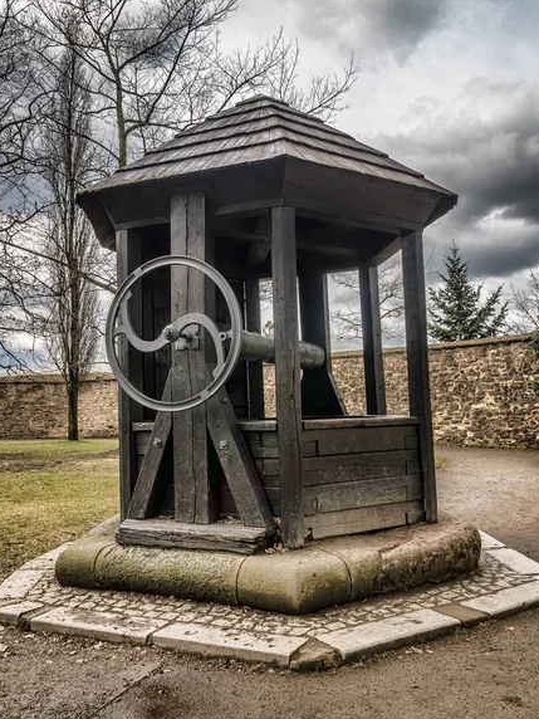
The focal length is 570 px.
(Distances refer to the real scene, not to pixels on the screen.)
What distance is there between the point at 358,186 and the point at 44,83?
9.54m

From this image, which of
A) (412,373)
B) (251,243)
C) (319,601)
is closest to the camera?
(319,601)

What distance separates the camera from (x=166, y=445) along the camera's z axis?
404 centimetres

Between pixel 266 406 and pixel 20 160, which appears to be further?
pixel 266 406

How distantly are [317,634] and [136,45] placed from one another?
11.7 metres

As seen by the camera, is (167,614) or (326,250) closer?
(167,614)

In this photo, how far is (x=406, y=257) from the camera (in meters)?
4.66

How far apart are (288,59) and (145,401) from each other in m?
10.00

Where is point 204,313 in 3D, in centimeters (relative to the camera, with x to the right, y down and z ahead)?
(-47, -33, 403)

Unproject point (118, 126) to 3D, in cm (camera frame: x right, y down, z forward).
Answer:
(-313, -483, 1175)

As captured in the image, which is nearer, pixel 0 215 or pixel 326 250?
pixel 326 250

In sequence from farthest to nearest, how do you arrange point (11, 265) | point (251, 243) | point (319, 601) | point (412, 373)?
point (11, 265) → point (251, 243) → point (412, 373) → point (319, 601)

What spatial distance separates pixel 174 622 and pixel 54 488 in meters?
6.71

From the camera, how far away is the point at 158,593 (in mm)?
3581

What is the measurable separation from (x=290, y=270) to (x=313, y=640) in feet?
7.63

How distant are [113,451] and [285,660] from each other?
533 inches

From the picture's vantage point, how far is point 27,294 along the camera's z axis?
10752mm

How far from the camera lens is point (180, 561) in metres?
3.58

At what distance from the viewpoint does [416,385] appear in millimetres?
4517

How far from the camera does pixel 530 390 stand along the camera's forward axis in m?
14.6

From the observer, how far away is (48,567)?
4285 mm

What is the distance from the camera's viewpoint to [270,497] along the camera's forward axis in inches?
153

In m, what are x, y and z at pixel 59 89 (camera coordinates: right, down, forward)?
(-4.19, -5.38, 11.31)
